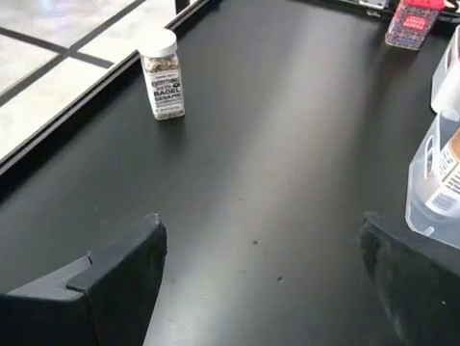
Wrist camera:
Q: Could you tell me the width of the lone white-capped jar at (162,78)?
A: 0.044 m
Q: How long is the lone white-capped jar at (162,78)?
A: 0.112 m
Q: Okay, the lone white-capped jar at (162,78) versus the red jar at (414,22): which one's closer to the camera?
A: The lone white-capped jar
